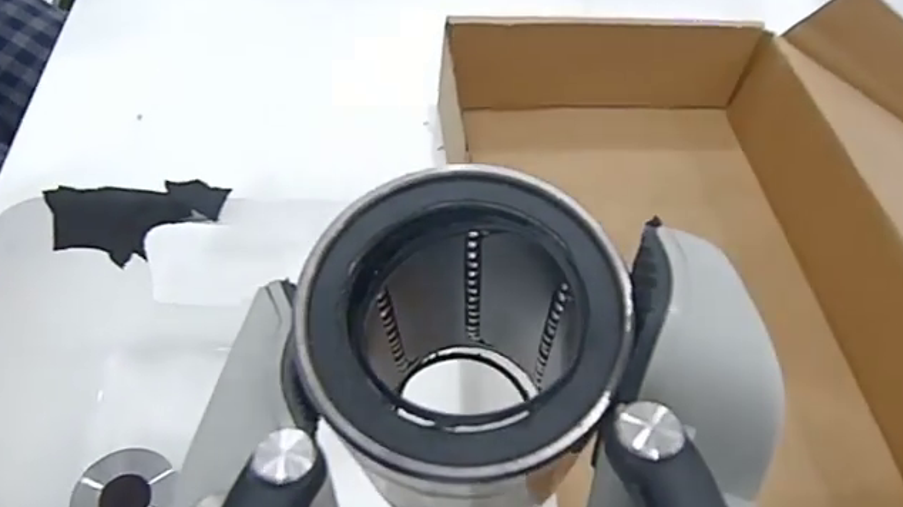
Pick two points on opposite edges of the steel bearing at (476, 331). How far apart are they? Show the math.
Physical size ≈ 5.2 cm
Opposite edges: (342, 438), (602, 232)
Apparent size = √((602 - 342)² + (438 - 232)²) = 332 px
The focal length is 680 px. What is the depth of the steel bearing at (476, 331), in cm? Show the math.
Distance = focal length · physical size / apparent size = 680 · 5.2 / 332 = 10.7 cm
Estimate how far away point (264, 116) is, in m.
0.427
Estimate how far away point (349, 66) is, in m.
0.463
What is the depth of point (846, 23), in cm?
43.0
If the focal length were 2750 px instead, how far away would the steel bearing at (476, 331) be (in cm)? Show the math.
Distance = focal length · physical size / apparent size = 2750 · 5.2 / 332 = 43.1 cm
